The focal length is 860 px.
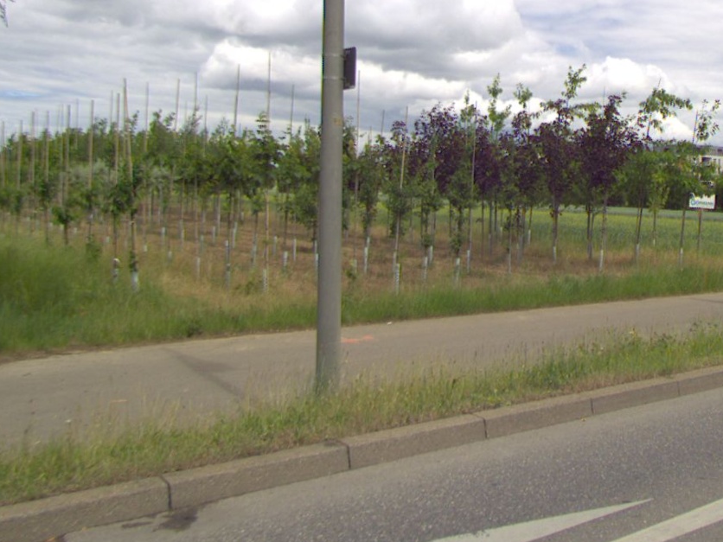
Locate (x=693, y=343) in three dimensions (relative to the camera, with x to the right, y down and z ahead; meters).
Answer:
(3.11, 0.67, 7.76)

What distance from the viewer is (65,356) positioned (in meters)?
10.7

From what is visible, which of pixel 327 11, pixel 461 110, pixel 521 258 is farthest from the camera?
pixel 461 110

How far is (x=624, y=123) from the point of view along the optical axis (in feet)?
77.5

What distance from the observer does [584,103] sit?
2796 cm

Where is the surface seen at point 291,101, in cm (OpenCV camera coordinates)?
(-167, -407, 2160)

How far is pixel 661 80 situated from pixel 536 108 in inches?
213

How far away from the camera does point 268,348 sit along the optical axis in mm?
11115

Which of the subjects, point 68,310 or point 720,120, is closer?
point 68,310

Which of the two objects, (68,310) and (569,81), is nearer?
(68,310)

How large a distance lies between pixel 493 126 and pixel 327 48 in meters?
26.0

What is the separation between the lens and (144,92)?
75.0ft

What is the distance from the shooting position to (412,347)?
36.7 ft

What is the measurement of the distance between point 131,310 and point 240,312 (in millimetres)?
1508

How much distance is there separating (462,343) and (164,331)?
3978 mm

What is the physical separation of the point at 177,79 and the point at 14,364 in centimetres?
1250

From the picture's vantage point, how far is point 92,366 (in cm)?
994

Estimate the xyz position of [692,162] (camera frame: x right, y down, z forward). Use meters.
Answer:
(10.09, -3.17, 24.97)

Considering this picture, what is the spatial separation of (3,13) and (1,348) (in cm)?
380

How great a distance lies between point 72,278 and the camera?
15.7 m

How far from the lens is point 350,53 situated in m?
6.47

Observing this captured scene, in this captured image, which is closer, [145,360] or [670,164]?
[145,360]

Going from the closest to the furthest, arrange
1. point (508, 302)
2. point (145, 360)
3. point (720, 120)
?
point (145, 360) < point (508, 302) < point (720, 120)
